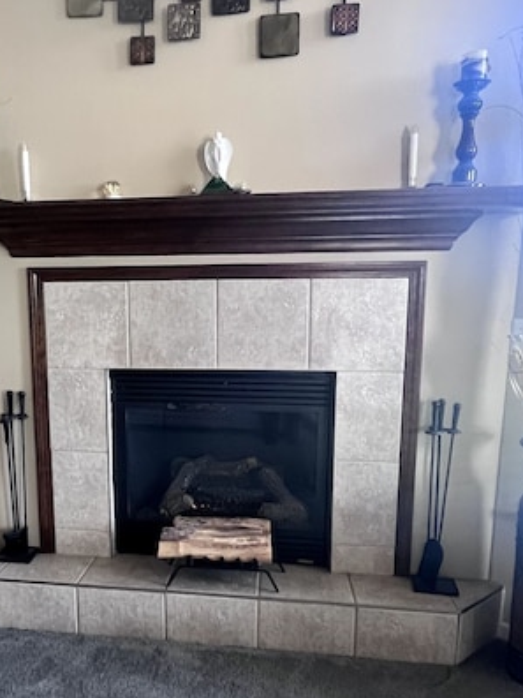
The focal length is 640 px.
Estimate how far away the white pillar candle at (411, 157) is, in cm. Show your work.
Endpoints: (412, 127), (411, 187)
Physical size ≈ 20.2 cm
Size in pixels = sqrt((412 - 411)^2 + (187 - 127)^2) = 60 px
Depth = focal length * physical size / size in pixels = 640 * 20.2 / 60 = 215.5 cm
